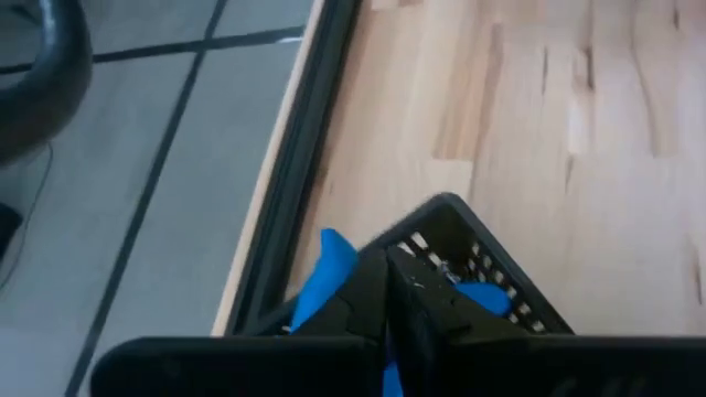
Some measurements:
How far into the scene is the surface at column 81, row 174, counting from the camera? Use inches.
It's 73.6 inches away.
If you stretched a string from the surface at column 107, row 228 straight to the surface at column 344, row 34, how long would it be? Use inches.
About 71.3 inches, straight-line.
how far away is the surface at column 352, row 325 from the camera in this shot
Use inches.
The surface at column 352, row 325 sits about 2.4 inches away.
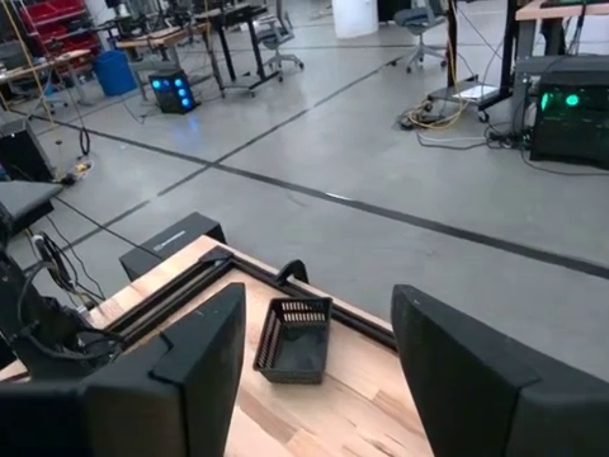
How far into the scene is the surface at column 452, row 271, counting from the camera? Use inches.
It's 83.7 inches away.
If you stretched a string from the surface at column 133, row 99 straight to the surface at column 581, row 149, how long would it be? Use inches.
About 230.3 inches, straight-line.
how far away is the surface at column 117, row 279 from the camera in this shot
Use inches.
The surface at column 117, row 279 sits about 100.2 inches away.
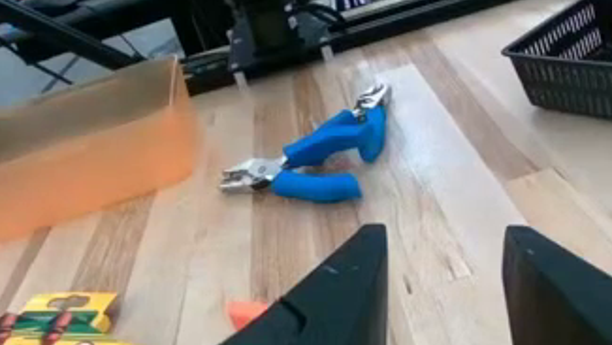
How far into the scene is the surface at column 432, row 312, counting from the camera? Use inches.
It's 12.7 inches away.
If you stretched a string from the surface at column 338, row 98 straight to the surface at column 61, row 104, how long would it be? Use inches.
About 12.0 inches, straight-line.
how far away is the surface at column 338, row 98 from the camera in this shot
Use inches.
The surface at column 338, row 98 sits about 24.2 inches away.
